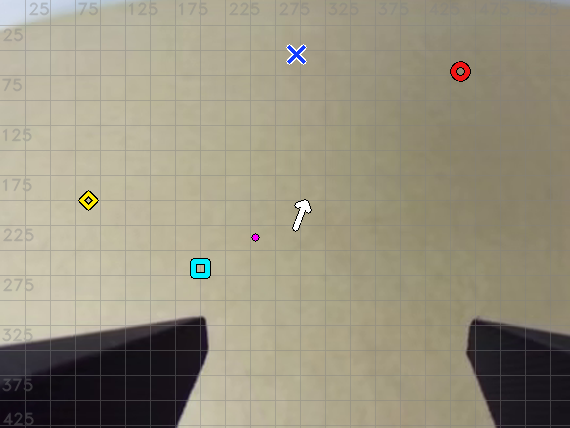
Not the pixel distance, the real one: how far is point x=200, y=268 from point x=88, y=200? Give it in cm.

12.1

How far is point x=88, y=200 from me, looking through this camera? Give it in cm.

36.9

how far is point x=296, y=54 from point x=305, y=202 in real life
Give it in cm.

17.2

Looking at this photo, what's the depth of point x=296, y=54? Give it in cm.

44.8

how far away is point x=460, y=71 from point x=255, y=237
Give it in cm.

29.2

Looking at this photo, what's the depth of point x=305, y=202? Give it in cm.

37.5

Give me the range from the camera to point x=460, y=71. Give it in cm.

45.3

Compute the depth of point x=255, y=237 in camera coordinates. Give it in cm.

36.0

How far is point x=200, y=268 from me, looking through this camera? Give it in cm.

34.7

